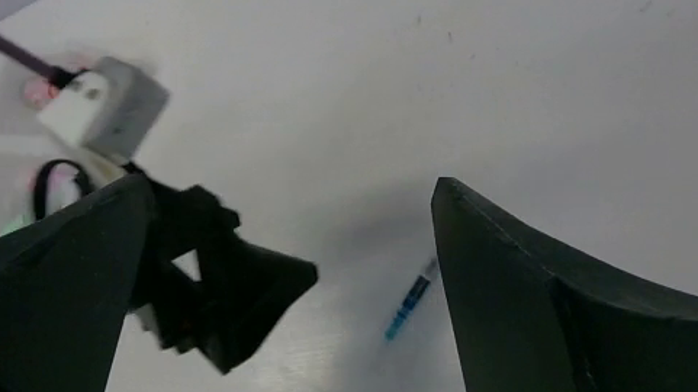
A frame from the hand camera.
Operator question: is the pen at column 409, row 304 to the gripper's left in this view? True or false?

false

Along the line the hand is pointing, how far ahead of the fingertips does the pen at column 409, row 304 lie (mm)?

about 85 mm

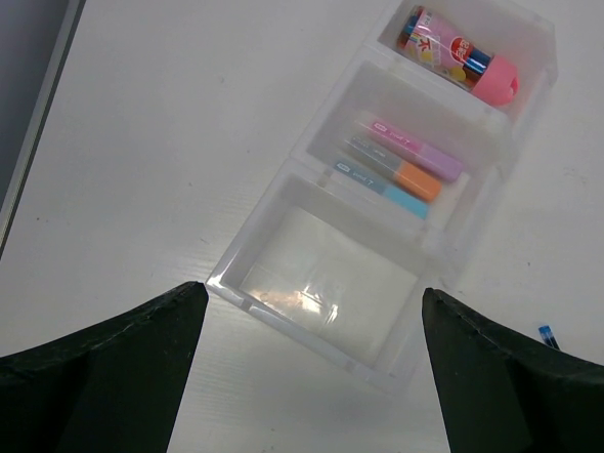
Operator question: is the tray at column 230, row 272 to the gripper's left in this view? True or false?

true

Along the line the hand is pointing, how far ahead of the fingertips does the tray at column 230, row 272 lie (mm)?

about 98 mm

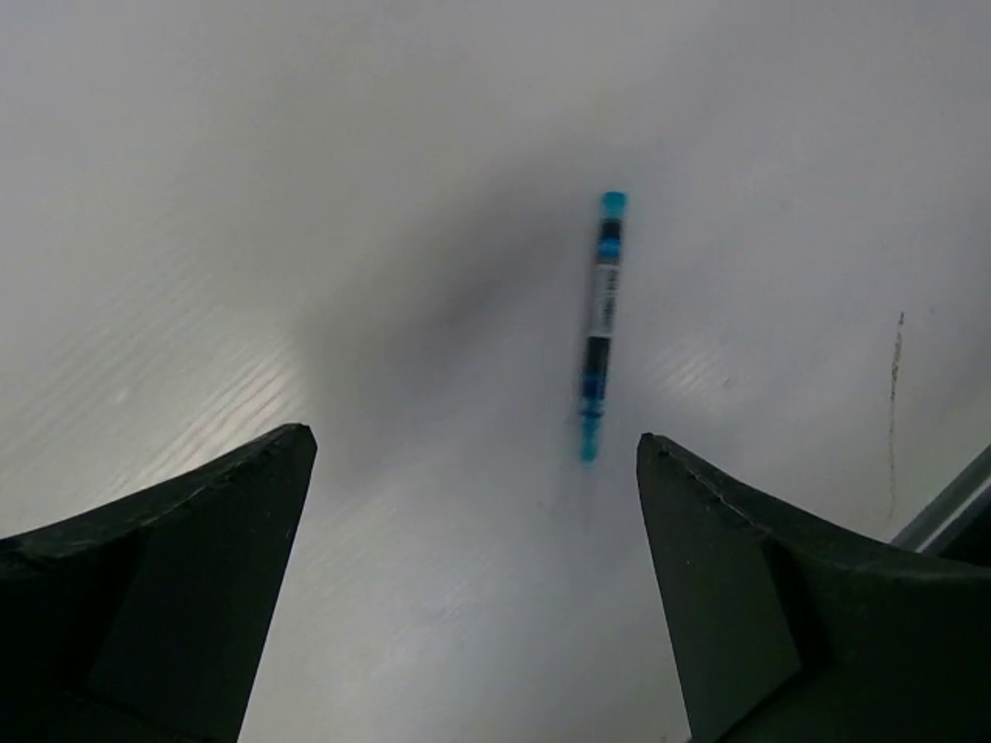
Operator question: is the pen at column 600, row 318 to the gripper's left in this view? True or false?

false

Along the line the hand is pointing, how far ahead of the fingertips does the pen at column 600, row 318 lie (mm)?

about 94 mm

